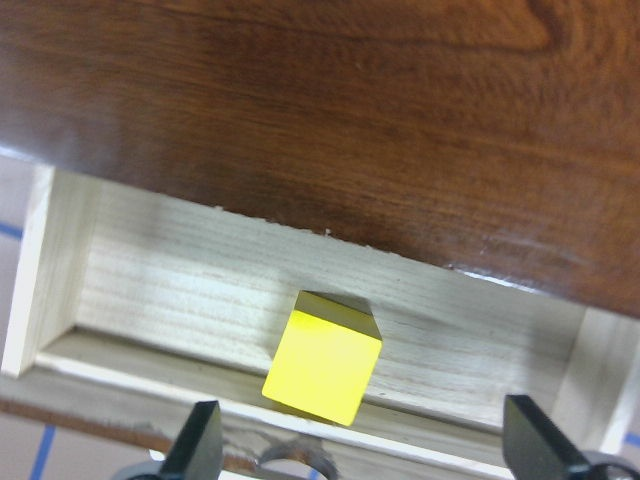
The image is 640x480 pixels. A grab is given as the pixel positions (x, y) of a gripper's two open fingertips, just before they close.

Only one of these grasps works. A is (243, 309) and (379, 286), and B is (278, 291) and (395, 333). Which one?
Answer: B

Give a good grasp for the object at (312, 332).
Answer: [[264, 328], [381, 371]]

